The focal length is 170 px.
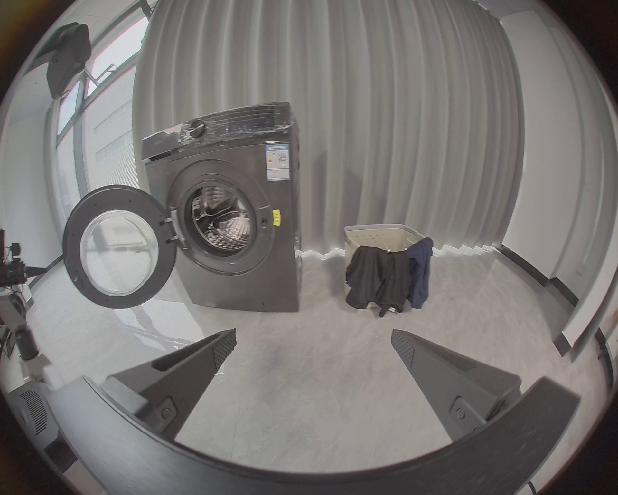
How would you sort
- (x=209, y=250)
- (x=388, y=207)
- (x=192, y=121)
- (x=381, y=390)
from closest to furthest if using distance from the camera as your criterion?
(x=192, y=121) < (x=381, y=390) < (x=209, y=250) < (x=388, y=207)

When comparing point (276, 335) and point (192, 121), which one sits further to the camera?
point (276, 335)

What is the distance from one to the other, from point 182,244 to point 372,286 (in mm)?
816

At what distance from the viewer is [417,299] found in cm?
66.8

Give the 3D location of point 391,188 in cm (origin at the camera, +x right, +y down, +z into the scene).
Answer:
(54.1, -39.1, 101.2)

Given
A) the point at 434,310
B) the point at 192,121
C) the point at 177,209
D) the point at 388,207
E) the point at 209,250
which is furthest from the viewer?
the point at 388,207

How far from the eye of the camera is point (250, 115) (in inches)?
15.67

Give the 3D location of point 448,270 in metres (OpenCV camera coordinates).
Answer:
(1.050, 0.172, 1.042)

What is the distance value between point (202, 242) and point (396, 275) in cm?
83.3

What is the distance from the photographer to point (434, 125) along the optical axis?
82.3cm

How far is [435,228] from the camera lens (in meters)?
1.22

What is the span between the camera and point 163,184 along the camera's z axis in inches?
19.15

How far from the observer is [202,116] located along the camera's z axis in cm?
39.0

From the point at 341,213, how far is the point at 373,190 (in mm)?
273

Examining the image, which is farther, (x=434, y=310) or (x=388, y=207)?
(x=388, y=207)

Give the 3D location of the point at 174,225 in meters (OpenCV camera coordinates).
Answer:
(-0.549, -0.088, 0.570)

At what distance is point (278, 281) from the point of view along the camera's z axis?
0.68m

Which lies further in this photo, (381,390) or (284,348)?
(284,348)

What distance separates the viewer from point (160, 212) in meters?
0.49

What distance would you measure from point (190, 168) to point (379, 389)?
1.00m

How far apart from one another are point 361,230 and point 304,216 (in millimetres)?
441

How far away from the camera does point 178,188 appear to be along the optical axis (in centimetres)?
50.2

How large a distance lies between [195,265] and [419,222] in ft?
4.85
